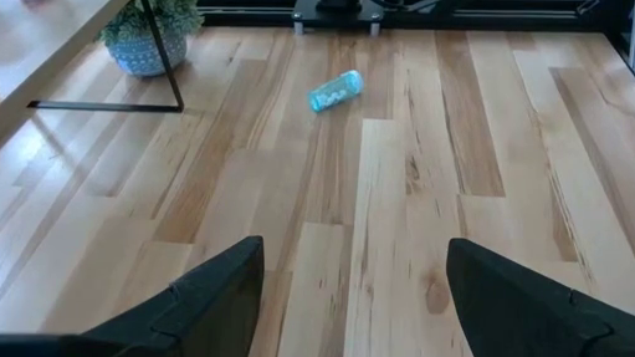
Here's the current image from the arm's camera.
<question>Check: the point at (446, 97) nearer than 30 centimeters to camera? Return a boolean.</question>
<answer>False</answer>
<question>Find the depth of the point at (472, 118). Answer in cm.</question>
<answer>42.8</answer>
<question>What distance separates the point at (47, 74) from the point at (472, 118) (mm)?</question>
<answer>380</answer>
